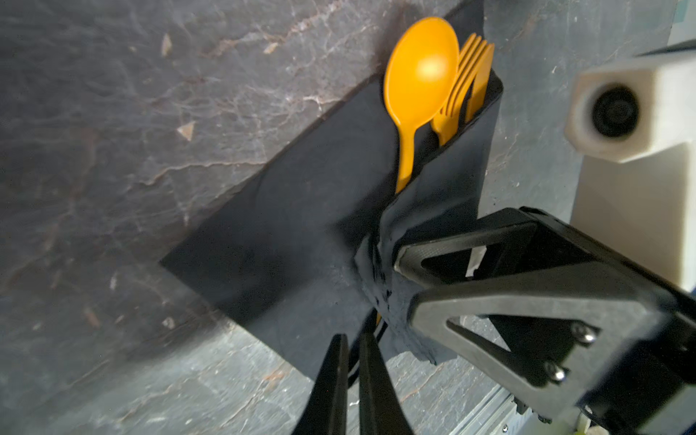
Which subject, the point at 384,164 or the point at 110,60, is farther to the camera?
the point at 384,164

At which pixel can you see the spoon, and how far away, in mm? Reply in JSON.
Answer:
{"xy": [418, 75], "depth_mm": 117}

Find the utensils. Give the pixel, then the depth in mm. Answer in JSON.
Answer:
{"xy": [448, 120], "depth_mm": 138}

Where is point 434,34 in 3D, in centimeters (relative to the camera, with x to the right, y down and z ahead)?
(3.8, -7.5, 11.2)

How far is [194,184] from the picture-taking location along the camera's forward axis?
8.9cm

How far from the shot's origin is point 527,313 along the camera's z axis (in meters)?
0.093

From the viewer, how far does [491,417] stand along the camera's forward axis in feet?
0.935

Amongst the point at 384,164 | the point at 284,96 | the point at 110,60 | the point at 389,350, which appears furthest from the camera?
the point at 389,350

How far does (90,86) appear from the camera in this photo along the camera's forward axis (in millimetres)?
71

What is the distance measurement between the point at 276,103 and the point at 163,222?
0.192 ft

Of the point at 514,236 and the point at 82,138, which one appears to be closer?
the point at 82,138

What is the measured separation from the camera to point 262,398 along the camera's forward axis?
121mm

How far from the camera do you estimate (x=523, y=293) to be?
3.67 inches

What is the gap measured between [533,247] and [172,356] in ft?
0.590

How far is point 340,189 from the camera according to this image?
4.73 inches

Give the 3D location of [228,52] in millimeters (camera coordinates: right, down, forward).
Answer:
(-44, -52, 86)

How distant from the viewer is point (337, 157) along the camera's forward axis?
0.116 m

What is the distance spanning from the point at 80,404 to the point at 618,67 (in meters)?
0.224

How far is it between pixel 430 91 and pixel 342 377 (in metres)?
0.122
